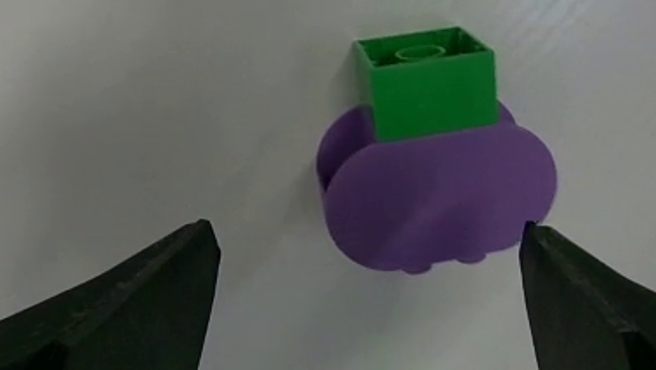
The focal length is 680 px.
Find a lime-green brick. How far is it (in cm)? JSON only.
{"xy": [427, 82], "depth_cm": 16.7}
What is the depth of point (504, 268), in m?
0.228
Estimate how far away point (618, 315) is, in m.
0.091
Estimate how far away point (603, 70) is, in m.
0.207
